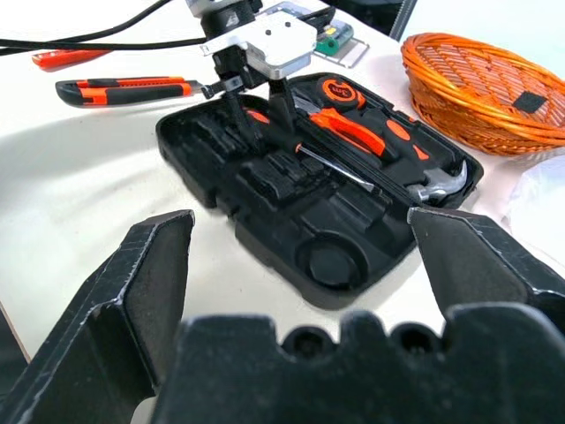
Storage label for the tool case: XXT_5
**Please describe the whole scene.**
An open black tool case holding a hammer and other tools with orange parts sits on a white table. A utility knife lies on one side of it and an orange woven basket stands on the other. A robot gripper reaches over the case from the far side, and black gripper jaws show in the foreground.

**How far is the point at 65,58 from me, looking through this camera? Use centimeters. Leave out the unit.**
39.6

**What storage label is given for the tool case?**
The storage label for the tool case is XXT_5.

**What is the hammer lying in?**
The black tool case

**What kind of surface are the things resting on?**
They are resting on a white tabletop.

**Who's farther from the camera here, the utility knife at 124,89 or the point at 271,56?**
utility knife at 124,89

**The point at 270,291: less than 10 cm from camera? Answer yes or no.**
No

